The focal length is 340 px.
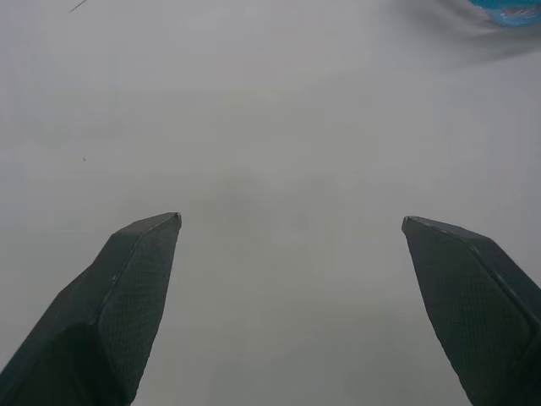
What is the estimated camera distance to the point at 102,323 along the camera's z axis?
0.057 meters

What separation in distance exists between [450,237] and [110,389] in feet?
0.253

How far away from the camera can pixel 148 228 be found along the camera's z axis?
76 mm

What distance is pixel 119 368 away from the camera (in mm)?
62

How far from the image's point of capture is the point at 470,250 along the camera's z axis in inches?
2.73

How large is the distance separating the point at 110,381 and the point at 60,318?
0.049 ft

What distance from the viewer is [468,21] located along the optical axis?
19.6 cm

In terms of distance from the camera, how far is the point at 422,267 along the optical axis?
0.291 feet

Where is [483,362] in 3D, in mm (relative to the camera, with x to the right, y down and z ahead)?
(42, 31, 65)

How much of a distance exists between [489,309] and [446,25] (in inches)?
7.79

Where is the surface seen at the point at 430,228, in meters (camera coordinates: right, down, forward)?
(0.041, 0.006, 0.085)

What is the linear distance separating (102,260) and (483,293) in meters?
0.075

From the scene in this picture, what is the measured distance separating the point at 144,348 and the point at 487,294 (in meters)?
0.072

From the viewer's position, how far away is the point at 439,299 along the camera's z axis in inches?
3.12

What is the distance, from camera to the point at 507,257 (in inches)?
2.67

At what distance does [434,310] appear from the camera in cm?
8.1

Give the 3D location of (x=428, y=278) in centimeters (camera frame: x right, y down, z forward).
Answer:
(4.0, 1.9, 8.5)
